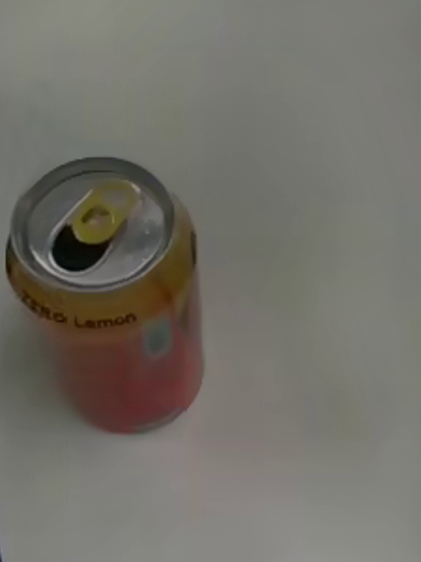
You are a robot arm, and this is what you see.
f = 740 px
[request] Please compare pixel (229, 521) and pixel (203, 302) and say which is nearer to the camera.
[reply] pixel (229, 521)
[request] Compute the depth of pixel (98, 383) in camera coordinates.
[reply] ~0.284 m
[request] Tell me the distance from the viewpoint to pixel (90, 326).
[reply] ~0.245 m
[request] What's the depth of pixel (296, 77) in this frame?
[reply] ~0.457 m
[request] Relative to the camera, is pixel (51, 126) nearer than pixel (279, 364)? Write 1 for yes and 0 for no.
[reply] 0
